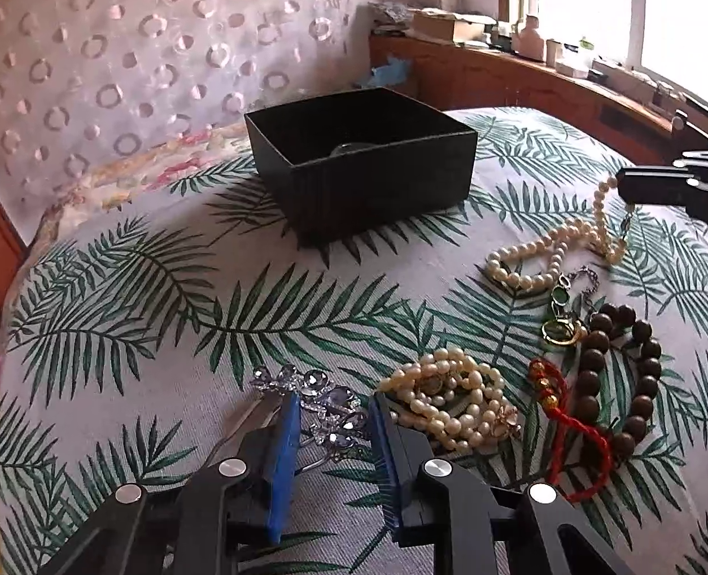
dist the jewelled hair comb at column 319, row 411 to the spot at column 226, row 62	81.2 inches
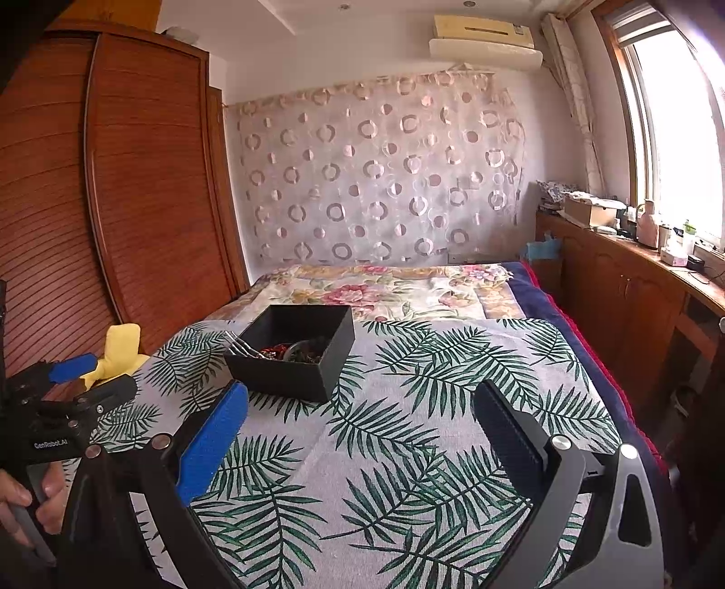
dist the spot at column 137, row 422 to the spot at column 196, row 269	40.5 inches
